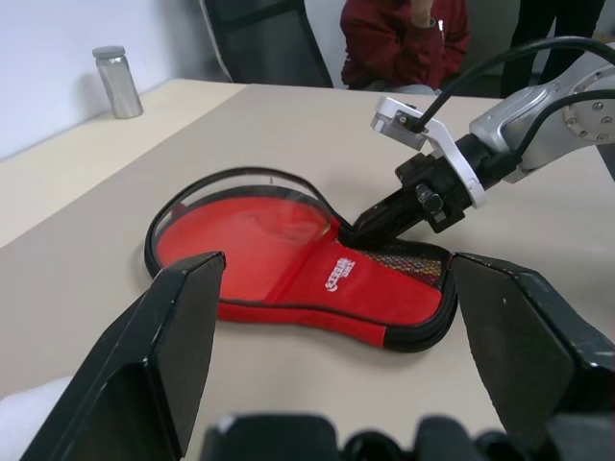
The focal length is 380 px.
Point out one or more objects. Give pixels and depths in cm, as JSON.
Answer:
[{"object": "table tennis paddle", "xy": [251, 230], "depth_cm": 37.5}]

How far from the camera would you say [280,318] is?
0.953ft

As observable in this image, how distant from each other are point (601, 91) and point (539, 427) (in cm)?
26.9

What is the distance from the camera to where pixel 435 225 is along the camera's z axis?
30.9 cm

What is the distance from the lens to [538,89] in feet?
0.945

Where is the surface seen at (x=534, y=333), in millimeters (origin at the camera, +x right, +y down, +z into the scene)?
(40, 18, 67)

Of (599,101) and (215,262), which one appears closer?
(215,262)

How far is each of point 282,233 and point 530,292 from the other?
308mm

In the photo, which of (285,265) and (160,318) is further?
(285,265)

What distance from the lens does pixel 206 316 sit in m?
0.085

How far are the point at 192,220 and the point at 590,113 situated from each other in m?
0.342

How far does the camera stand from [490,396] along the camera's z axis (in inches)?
3.23

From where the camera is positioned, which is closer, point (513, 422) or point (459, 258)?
point (513, 422)

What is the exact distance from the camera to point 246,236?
1.211 feet

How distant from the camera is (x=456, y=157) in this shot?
11.23 inches

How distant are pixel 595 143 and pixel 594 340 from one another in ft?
0.903

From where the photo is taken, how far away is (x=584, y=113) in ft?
0.856

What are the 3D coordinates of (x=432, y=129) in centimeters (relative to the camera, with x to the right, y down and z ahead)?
(9.2, -7.7, 28.8)
